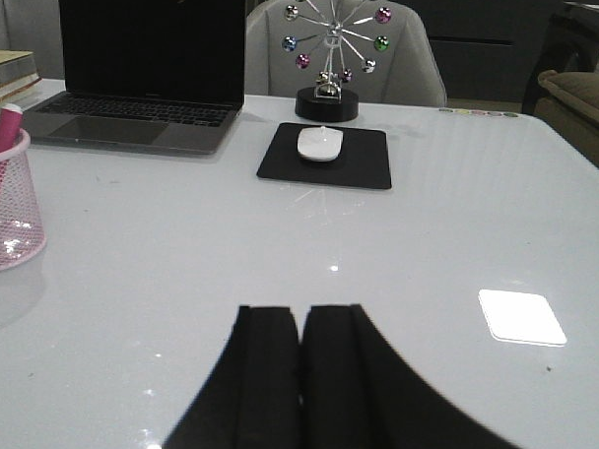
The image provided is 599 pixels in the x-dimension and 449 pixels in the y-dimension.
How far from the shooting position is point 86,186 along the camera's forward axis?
53.4cm

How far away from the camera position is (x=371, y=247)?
0.462 metres

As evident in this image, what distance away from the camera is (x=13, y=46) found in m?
1.113

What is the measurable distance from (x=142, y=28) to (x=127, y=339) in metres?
0.590

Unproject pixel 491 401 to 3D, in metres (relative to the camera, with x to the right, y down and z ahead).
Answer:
(0.121, 0.112, 0.315)

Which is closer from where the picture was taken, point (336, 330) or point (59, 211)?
point (336, 330)

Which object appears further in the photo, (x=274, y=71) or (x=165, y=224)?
(x=274, y=71)

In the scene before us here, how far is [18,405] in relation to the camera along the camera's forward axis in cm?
29.2

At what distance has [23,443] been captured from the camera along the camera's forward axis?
0.271 metres

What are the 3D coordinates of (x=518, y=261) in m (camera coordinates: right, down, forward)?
(0.203, 0.034, 0.456)

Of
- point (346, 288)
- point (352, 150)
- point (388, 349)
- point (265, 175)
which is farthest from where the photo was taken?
point (352, 150)

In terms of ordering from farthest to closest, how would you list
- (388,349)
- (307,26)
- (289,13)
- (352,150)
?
(307,26) → (289,13) → (352,150) → (388,349)

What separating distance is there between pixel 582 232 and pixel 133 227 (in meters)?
0.456

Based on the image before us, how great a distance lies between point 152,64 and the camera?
783 millimetres

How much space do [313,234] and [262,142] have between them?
251 millimetres

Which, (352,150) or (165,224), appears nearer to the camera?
(165,224)

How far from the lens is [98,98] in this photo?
77.6 cm

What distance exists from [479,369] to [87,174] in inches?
18.05

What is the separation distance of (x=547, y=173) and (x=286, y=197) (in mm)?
355

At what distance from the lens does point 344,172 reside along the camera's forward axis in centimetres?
60.3

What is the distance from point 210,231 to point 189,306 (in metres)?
0.110

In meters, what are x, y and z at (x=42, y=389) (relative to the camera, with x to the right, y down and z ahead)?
(-0.158, 0.102, 0.302)

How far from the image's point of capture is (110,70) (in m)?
0.791
